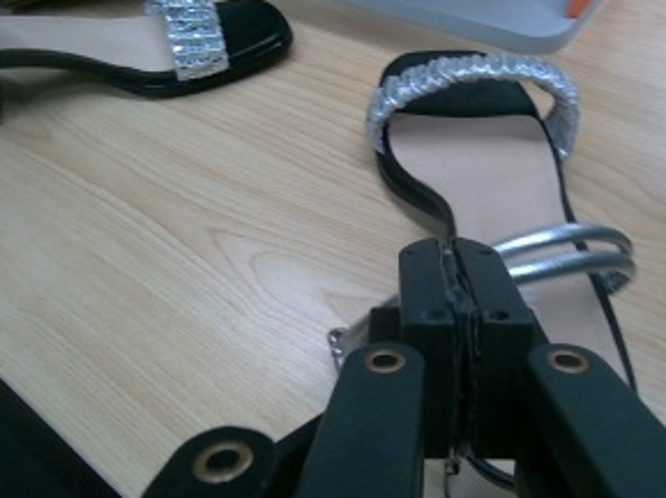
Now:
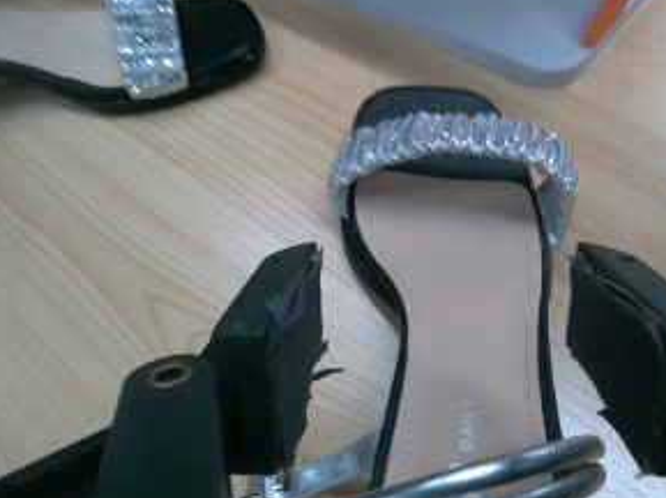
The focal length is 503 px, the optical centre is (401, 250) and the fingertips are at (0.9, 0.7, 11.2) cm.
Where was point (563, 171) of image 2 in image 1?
[567, 88]
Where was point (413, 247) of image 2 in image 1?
[446, 167]
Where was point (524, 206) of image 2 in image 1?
[535, 131]
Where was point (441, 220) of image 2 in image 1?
[466, 146]
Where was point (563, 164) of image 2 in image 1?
[566, 82]
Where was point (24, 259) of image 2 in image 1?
[93, 211]
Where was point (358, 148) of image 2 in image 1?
[391, 88]
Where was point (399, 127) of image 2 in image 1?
[425, 68]
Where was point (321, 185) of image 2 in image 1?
[354, 136]
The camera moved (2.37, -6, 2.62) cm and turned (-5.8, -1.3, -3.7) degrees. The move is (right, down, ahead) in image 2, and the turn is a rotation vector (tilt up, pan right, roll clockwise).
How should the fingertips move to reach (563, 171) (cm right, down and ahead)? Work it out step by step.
Match in image 1: (567, 88)
Lens distortion: small
With the camera's turn undone = (567, 88) rotated by (5.8, 1.3, 3.7) degrees = (599, 40)
Disparity in y = 40 - 171 = -131 px
Pixels from centre = 40 - 250 = -210 px
Depth = (focal length * move down - pixels from centre * move ahead) / disparity = (503 * (-6) - (-210) * 2.62) / (-131) = (-3018 - (-550.2)) / (-131) = -2467.8 / (-131) = 18.8 cm
Right of the camera = (x - centre x) * depth / focal length = (563 - 401) * 18.8 / 503 = 6.1 cm
Down from the camera = (y - centre y) * depth / focal length = (171 - 250) * 18.8 / 503 = -3.0 cm
Offset = (right, down, depth) - fingertips = (6.1, -3.0, 18.8) - (0.9, 0.7, 11.2) = (5.2, -3.7, 7.6) cm
Between the fingers? no
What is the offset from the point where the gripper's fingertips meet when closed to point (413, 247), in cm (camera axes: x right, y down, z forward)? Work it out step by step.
Match in image 1: (446, 167)
Lens distortion: small
With the camera's turn undone = (446, 167) rotated by (5.8, 1.3, 3.7) degrees = (466, 117)
Disparity in y = 117 - 247 = -130 px
Pixels from centre = 117 - 250 = -133 px
Depth = (focal length * move down - pixels from centre * move ahead) / disparity = (503 * (-6) - (-133) * 2.62) / (-130) = (-3018 - (-348.46)) / (-130) = -2669.54 / (-130) = 20.5 cm
Right of the camera = (x - centre x) * depth / focal length = (413 - 401) * 20.5 / 503 = 0.5 cm
Down from the camera = (y - centre y) * depth / focal length = (247 - 250) * 20.5 / 503 = -0.1 cm
Offset = (right, down, depth) - fingertips = (0.5, -0.1, 20.5) - (0.9, 0.7, 11.2) = (-0.4, -0.8, 9.3) cm
Between the fingers? no
